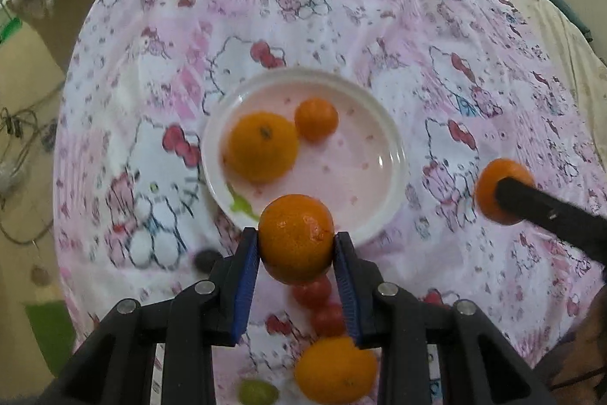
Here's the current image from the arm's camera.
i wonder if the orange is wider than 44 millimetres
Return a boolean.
False

